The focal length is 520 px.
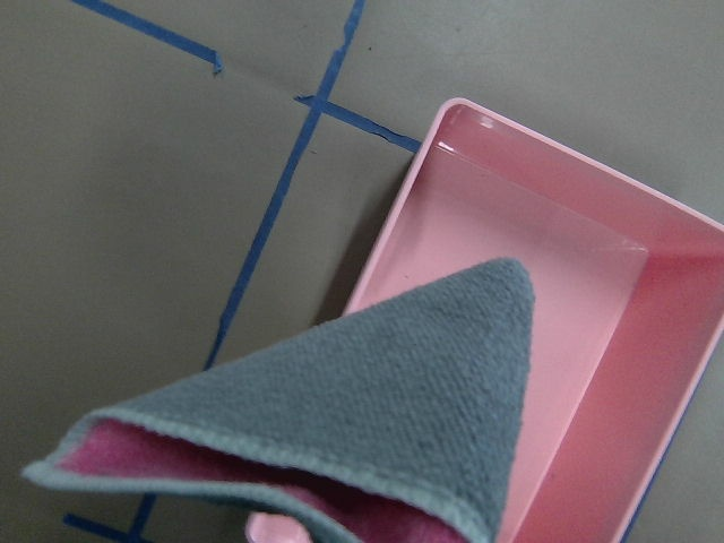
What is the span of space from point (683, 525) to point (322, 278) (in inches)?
15.91

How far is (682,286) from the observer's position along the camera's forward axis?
1.322 feet

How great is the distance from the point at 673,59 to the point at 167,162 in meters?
0.432

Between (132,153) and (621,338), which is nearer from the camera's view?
(132,153)

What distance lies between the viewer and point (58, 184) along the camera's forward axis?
0.414 m

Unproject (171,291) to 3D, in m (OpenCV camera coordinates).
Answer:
(-0.157, 0.018, 0.427)

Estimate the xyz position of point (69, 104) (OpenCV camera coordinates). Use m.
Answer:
(-0.231, -0.130, 0.410)

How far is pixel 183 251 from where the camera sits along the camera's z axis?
0.425m

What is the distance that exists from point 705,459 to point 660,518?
68 millimetres

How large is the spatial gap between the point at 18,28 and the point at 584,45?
17.83 inches

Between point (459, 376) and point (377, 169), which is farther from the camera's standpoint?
point (377, 169)

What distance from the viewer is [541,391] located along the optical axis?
1.494 ft

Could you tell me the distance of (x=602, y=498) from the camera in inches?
15.29

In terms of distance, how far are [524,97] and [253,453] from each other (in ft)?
1.347

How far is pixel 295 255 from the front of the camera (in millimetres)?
432

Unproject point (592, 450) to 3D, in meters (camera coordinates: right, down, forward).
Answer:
(0.183, 0.145, 0.419)

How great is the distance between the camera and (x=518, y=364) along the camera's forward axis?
0.456 ft

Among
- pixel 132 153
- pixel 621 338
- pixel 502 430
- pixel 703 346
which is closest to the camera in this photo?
pixel 502 430

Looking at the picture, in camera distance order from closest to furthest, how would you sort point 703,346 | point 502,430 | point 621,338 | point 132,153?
point 502,430, point 703,346, point 132,153, point 621,338

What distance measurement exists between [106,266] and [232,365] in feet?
1.135

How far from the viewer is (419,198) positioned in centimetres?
43.2

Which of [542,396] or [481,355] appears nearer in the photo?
[481,355]

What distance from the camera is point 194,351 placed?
432mm
